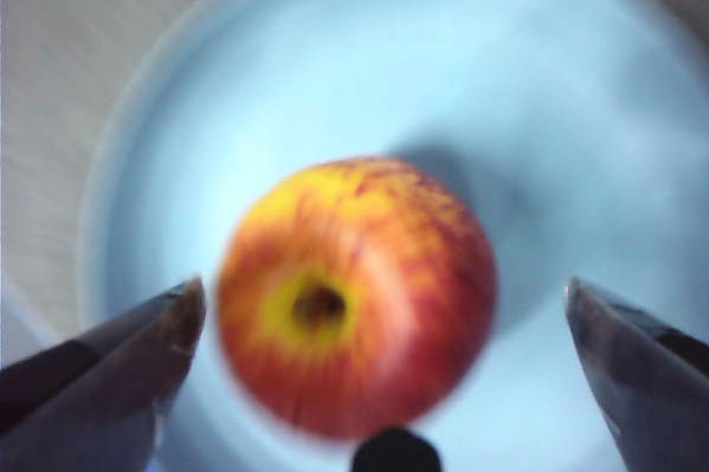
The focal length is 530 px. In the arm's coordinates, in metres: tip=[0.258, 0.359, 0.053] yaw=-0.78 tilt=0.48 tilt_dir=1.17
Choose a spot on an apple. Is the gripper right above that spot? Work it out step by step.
Apple: pixel (356, 290)
Going straight down, the gripper lands at: (387, 291)
Error right in the picture ≈ -0.001 m
Error up in the picture ≈ 0.004 m
Picture right, in the arm's axes = (cos(yaw), sin(yaw)) = (cos(-0.78), sin(-0.78)) = (0.711, -0.703)
Picture up, in the arm's axes = (-sin(yaw), cos(yaw)) = (0.703, 0.711)
Move = error right × picture right + error up × picture up = -0.001 × (0.711, -0.703) + 0.004 × (0.703, 0.711) = (0.002, 0.004) m
New position = tip + move = (0.258, 0.359) + (0.002, 0.004) = (0.260, 0.363) m
Length of the move = √(0.002² + 0.004²) = 0.004 m
Lined up (within 0.02 m)? 0.004 < 0.02, so yes
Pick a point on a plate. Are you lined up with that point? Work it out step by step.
Plate: pixel (469, 49)
Going straight down, the gripper lands at: (387, 291)
Error right in the picture ≈ 0.020 m
Error up in the picture ≈ 0.072 m
Picture right, in the arm's axes = (cos(yaw), sin(yaw)) = (cos(-0.78), sin(-0.78)) = (0.711, -0.703)
Picture up, in the arm's axes = (-sin(yaw), cos(yaw)) = (0.703, 0.711)
Move = error right × picture right + error up × picture up = 0.020 × (0.711, -0.703) + 0.072 × (0.703, 0.711) = (0.065, 0.037) m
New position = tip + move = (0.258, 0.359) + (0.065, 0.037) = (0.323, 0.396) m
Length of the move = √(0.065² + 0.037²) = 0.075 m
Lined up (within 0.02 m)? 0.075 ≥ 0.02, so no
